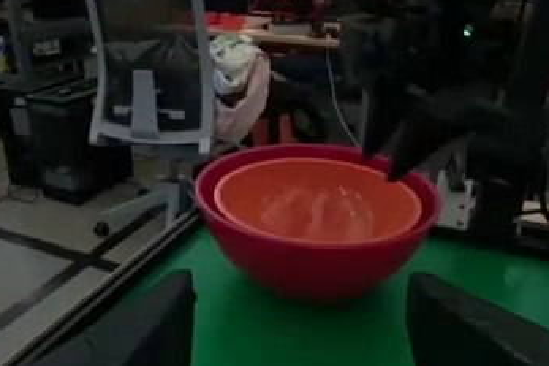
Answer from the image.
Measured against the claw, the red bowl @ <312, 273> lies right.
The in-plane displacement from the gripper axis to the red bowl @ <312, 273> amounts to 3 centimetres right and 16 centimetres down.
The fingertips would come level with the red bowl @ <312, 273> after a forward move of 32 centimetres.
